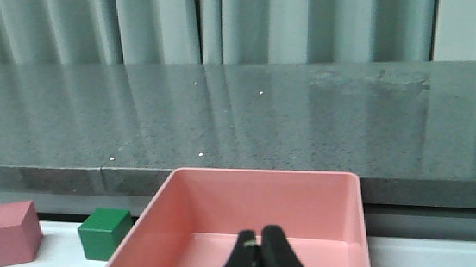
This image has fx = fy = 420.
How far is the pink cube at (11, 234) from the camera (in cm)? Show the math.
Actual size ≈ 8.1 cm
Opposite edges: (7, 203), (15, 263)
Size in the image = √((15 − 7)² + (263 − 203)²) = 61 px
Distance from the camera = focal length × actual size / size in the image = 420 × 8.1 / 61 = 55.8 cm
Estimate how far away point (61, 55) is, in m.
1.235
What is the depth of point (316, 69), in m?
1.056
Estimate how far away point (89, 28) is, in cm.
122.2
